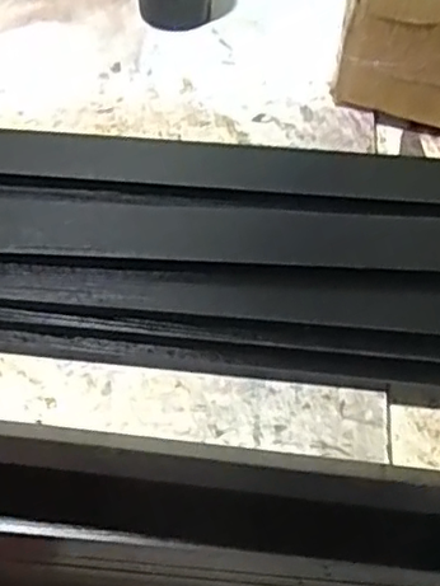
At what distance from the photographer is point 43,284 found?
0.543 metres

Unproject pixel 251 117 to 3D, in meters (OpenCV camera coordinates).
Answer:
(0.030, -0.164, 0.749)

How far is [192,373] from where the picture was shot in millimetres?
533

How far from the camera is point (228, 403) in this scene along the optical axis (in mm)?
522

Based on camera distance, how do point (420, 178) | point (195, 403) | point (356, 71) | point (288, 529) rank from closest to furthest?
point (288, 529)
point (195, 403)
point (420, 178)
point (356, 71)

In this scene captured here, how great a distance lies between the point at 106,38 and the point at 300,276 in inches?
16.55

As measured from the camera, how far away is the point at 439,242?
22.16 inches

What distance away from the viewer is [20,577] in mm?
406

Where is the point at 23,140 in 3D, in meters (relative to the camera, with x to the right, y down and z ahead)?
(-0.160, -0.121, 0.637)

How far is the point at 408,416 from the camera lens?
1.750 feet

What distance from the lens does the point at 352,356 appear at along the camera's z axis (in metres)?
0.524

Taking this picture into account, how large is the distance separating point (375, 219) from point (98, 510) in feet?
1.121

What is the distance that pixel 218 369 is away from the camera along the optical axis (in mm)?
532

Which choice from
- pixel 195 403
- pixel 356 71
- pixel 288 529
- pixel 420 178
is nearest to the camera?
pixel 288 529

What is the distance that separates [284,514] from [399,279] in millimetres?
267

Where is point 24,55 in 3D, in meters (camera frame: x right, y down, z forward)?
(-0.200, -0.239, 0.814)

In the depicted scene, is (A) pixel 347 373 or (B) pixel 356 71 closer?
(A) pixel 347 373

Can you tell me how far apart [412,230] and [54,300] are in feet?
0.884

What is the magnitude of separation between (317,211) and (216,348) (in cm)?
13.9

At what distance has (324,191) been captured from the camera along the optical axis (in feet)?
1.995

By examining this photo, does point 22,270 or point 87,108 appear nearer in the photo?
point 22,270

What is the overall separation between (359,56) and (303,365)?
1.102ft
